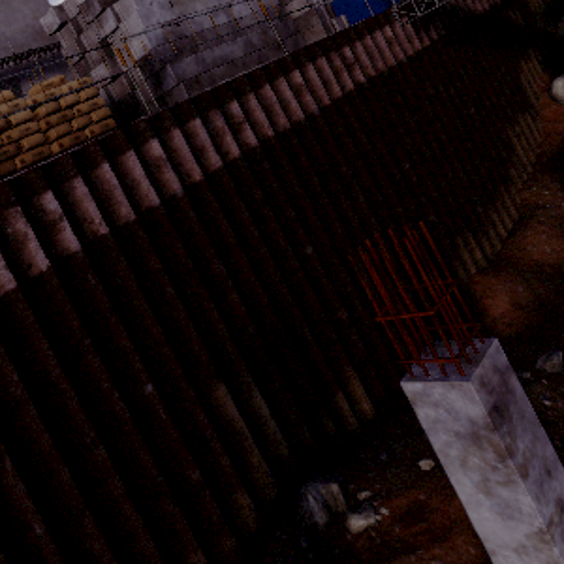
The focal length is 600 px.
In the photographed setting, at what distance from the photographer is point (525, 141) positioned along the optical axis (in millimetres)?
17974

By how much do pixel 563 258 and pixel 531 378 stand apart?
527 centimetres

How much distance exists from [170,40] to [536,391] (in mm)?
7668

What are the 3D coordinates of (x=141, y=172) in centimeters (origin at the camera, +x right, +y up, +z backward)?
(-205, 161, -845)

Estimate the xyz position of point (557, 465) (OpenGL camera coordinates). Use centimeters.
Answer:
(212, -136, -570)

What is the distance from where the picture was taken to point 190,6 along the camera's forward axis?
10.6 metres

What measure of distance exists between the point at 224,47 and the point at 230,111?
73.3 inches

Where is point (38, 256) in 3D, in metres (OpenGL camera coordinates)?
(-3.03, 0.31, -7.17)

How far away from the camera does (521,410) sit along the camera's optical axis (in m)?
5.48

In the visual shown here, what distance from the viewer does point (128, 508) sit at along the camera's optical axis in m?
7.72

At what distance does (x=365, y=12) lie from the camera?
32223 mm

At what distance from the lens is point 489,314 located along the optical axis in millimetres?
13562

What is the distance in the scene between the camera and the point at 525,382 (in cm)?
1047

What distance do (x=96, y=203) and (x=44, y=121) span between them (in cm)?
193

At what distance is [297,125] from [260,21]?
2284 mm

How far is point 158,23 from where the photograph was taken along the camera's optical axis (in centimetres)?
995

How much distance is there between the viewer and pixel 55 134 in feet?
28.3
